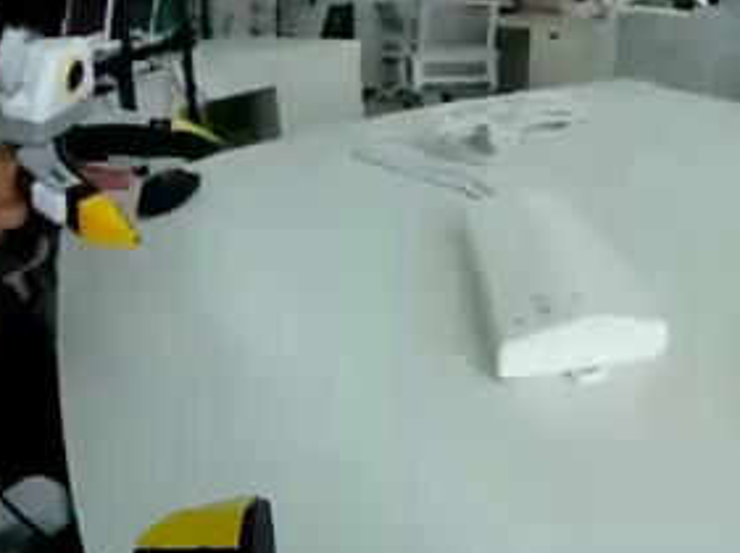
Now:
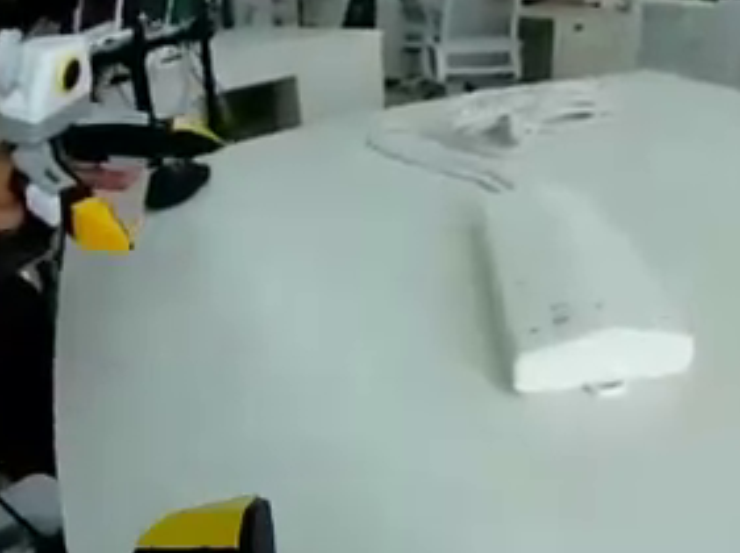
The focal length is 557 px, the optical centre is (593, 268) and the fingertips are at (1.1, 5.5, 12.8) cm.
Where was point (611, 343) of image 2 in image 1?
[590, 330]
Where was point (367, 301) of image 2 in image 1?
[358, 300]
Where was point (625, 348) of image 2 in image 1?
[603, 336]
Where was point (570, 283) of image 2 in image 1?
[550, 278]
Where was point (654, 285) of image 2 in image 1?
[629, 282]
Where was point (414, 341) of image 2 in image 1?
[404, 335]
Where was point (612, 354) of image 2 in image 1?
[591, 341]
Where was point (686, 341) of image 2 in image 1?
[659, 327]
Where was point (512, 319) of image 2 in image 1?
[497, 314]
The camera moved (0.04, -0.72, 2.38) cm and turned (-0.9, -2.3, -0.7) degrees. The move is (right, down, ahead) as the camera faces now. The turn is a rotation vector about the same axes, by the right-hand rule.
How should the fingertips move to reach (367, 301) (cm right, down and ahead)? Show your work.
In image 1: (358, 300)
Lens distortion: too large to triangulate
Estimated depth: about 32.9 cm
Right of the camera: about -14.2 cm
Down from the camera: about 2.1 cm
From the fingertips = (right, down, depth) - fingertips = (-14.2, 2.1, 32.9) - (1.1, 5.5, 12.8) = (-15.3, -3.4, 20.1) cm
If I closed now, would that point be between the fingertips? no
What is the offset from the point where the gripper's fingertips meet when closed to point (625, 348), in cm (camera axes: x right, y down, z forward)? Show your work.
In image 1: (603, 336)
Lens distortion: small
Without the rotation = (603, 336) rotated by (0.9, 2.3, 0.7) degrees = (625, 327)
Shift in y = 327 - 348 = -21 px
Pixels from centre = 327 - 268 = 59 px
Depth = (focal length * move down - pixels from centre * move ahead) / shift = (557 * (-0.72) - 59 * 2.38) / (-21) = (-401.04 - 140.42) / (-21) = -541.46 / (-21) = 25.8 cm
Right of the camera = (x - centre x) * depth / focal length = (625 - 593) * 25.8 / 557 = 1.5 cm
Down from the camera = (y - centre y) * depth / focal length = (348 - 268) * 25.8 / 557 = 3.7 cm
From the fingertips = (right, down, depth) - fingertips = (1.5, 3.7, 25.8) - (1.1, 5.5, 12.8) = (0.4, -1.8, 13.0) cm
If I closed now, would that point be between the fingertips? no
